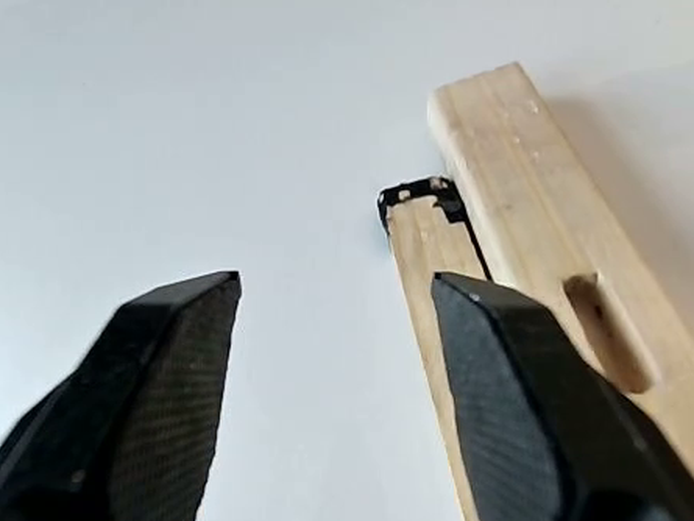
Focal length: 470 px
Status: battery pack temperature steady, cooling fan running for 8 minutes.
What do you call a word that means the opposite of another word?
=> A word that means the opposite of another is called an antonym.
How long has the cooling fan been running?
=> 8 minutes
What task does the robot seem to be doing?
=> It seems to be handling or putting together wooden parts.
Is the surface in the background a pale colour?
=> Yes, the background surface is pale.
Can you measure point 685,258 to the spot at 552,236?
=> about 40mm
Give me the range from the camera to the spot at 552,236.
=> about 136mm
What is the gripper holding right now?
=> Nothing that can be seen
